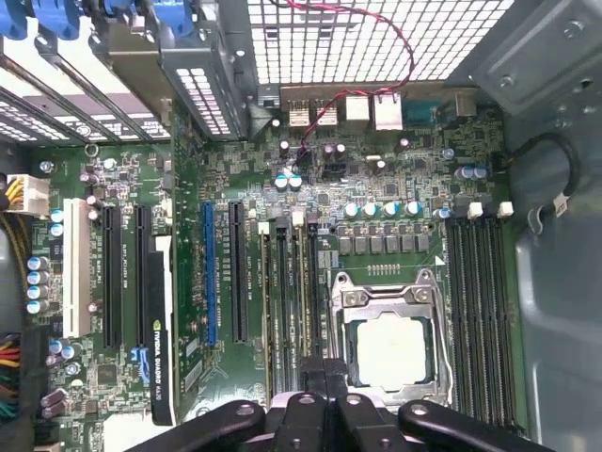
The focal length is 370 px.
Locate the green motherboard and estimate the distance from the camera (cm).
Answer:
(377, 203), 25.1 cm

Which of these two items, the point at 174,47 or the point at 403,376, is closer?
the point at 174,47

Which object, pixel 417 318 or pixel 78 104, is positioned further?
pixel 417 318

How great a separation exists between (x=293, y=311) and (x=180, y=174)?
0.373ft

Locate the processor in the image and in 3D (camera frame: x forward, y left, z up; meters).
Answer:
(390, 348), at (0.237, -0.057, -0.075)

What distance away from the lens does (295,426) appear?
99 mm

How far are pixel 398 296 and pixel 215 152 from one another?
15.5cm

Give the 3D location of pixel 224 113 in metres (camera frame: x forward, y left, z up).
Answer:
(0.207, 0.043, 0.065)

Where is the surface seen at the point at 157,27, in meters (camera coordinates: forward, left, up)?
(0.142, 0.055, 0.078)

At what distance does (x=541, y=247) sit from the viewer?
23.4 centimetres

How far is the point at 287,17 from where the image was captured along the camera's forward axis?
157 mm

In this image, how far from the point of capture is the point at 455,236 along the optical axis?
24.7 centimetres

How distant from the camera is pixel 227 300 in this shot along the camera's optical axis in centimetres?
24.4

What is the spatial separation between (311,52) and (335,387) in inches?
6.12

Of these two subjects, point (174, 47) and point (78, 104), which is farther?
point (78, 104)

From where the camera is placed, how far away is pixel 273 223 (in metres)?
0.25

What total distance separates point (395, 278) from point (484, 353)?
0.255 feet

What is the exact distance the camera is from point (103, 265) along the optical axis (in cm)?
23.4

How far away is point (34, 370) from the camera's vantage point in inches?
8.67
